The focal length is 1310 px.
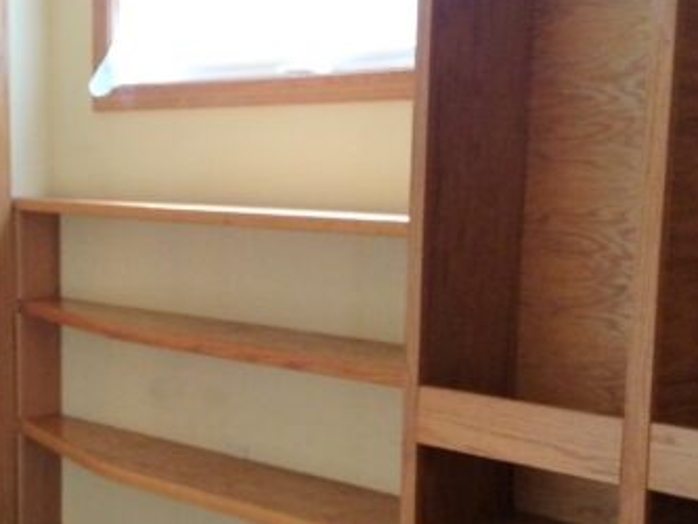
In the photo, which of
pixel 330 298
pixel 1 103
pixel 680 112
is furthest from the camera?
pixel 1 103

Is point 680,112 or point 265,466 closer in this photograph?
point 680,112

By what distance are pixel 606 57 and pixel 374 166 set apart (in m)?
0.66

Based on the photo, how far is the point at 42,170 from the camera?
3.61 meters

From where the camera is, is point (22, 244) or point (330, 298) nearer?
point (330, 298)

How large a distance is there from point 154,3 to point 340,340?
41.6 inches

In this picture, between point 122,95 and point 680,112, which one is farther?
point 122,95

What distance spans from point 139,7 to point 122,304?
76 cm

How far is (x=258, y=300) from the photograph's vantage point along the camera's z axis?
3.09m

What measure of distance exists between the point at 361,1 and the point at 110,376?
1.28 meters

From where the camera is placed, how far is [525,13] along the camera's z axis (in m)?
2.36

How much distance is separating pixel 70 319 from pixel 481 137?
4.53ft

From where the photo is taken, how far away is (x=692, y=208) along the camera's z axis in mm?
2002

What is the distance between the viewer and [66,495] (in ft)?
12.0

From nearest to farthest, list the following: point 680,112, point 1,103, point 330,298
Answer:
point 680,112
point 330,298
point 1,103

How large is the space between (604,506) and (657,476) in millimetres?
400

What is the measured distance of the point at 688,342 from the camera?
79.2 inches

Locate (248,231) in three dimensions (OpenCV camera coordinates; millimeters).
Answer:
(-240, -71, 3101)

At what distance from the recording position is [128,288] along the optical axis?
3.43 metres

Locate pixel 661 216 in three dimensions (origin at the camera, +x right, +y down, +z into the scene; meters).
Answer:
(0.45, -0.06, 1.95)

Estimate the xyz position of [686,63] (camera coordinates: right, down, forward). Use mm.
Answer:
(485, -283, 1960)

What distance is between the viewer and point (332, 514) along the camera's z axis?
259cm

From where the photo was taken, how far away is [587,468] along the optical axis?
2019 millimetres
